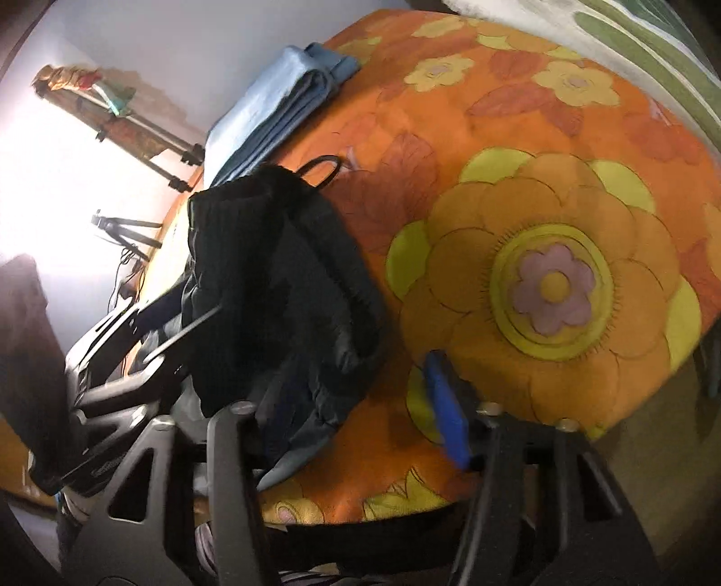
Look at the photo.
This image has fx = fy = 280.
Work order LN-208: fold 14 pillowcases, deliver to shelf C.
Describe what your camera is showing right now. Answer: Black gripper jaws are near a dark cloth item on an orange floral cover, with a folded blue cloth and some stands beyond it.
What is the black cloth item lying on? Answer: It is lying on an orange fabric with a large flower pattern.
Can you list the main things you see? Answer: Black cloth item, folded blue cloth, floral orange cover, gripper parts, tripod-like stands
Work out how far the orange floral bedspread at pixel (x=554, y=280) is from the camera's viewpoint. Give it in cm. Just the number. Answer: 10.2
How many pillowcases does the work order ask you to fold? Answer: The work order asks for 14 pillowcases to be folded.
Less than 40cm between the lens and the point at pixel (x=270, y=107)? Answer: yes
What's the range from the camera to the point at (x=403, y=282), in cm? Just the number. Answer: 14.4
